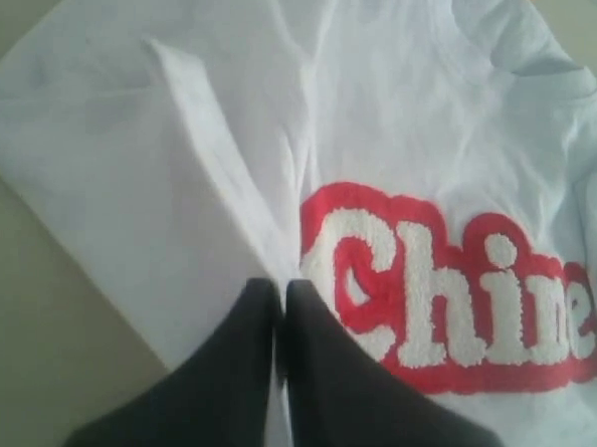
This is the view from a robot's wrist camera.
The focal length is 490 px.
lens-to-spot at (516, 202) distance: 27.0 cm
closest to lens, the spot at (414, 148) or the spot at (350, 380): the spot at (350, 380)
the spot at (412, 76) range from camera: 24.5 cm
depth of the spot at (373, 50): 23.2 cm
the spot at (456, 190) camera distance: 25.1 cm
